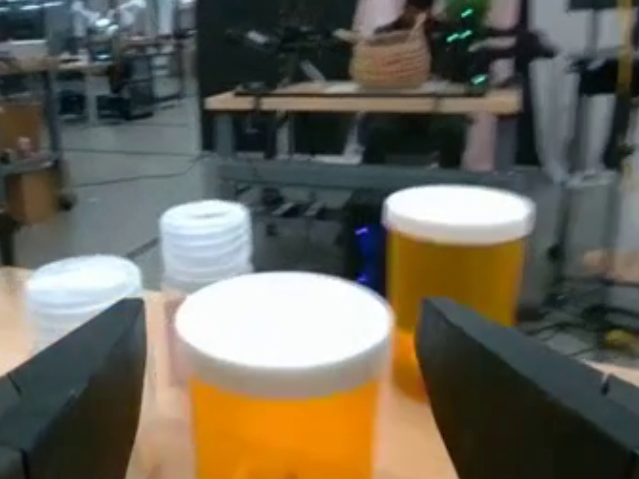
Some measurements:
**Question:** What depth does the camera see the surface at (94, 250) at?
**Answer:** 3077 mm

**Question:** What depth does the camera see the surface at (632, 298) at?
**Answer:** 2648 mm

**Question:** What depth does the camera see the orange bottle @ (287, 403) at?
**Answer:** 116 mm

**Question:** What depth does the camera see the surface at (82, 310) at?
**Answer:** 150 mm

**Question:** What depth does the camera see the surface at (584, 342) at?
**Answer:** 2340 mm

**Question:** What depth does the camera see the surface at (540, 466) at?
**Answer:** 78 mm

